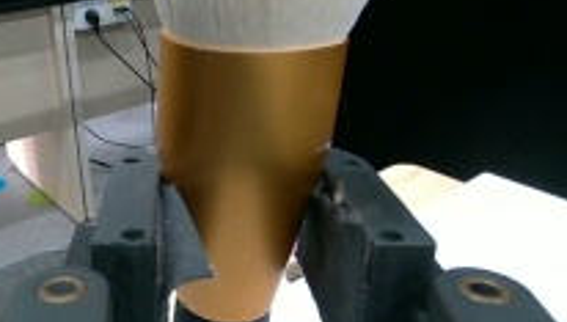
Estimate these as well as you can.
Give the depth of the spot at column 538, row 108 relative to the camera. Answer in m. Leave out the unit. 1.21
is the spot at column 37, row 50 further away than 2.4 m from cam No.
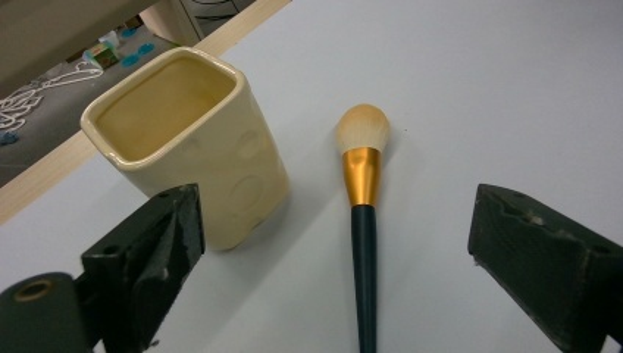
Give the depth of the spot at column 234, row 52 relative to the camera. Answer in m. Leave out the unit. 0.40
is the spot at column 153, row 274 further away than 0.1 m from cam No.
